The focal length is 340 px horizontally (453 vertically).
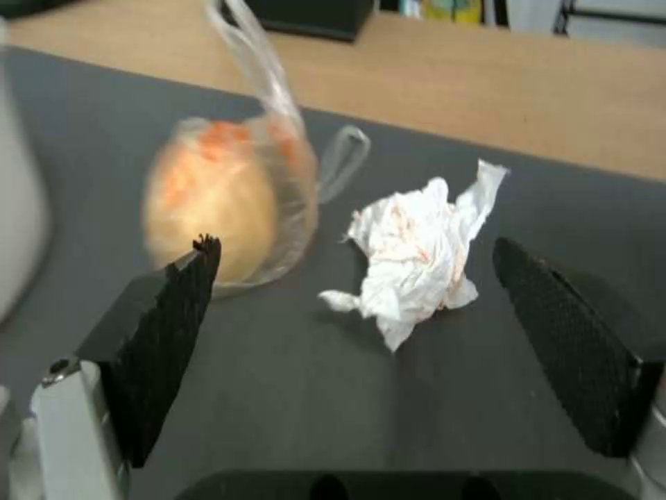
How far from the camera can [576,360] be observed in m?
0.085

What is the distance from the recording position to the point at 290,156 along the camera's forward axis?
0.585 feet

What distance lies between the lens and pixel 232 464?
13.3cm

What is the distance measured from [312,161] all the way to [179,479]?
5.08 inches

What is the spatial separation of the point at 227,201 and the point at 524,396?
0.515 ft

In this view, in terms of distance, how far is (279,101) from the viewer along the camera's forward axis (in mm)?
176

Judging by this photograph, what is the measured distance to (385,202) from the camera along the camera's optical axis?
0.180 meters

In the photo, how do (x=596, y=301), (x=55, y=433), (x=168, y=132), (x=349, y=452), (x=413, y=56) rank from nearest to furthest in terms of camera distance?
(x=55, y=433), (x=596, y=301), (x=349, y=452), (x=168, y=132), (x=413, y=56)

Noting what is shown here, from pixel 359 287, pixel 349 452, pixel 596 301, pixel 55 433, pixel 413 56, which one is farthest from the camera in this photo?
pixel 413 56

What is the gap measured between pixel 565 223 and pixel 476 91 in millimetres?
132

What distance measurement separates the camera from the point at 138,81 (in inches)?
11.40

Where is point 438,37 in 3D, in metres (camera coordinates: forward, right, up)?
(0.367, 0.113, 0.175)

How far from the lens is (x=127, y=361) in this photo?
72mm

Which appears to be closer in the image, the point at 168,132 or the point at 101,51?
the point at 168,132

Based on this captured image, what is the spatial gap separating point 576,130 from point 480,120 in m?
0.079

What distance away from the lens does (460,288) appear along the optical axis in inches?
6.82

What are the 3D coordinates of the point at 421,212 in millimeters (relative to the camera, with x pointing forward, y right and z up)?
(167, 43, 14)

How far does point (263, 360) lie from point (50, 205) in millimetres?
162

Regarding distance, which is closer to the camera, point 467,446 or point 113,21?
point 467,446

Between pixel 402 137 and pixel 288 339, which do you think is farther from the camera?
pixel 402 137

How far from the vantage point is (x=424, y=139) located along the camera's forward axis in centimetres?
25.6

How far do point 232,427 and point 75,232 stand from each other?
0.448 ft

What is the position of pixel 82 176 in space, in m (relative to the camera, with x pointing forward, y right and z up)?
(0.221, -0.167, 0.037)
